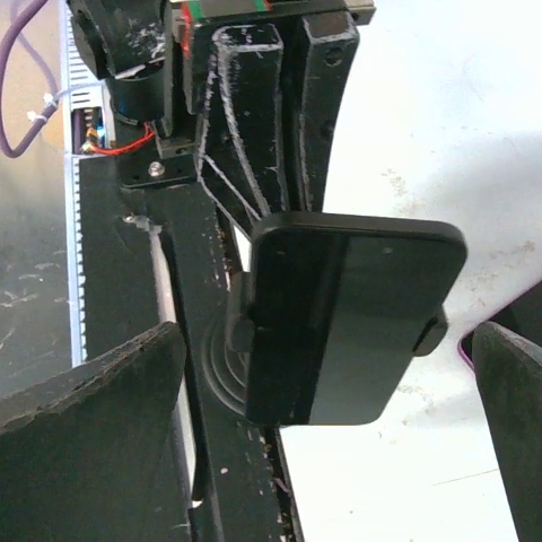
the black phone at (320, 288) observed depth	16 cm
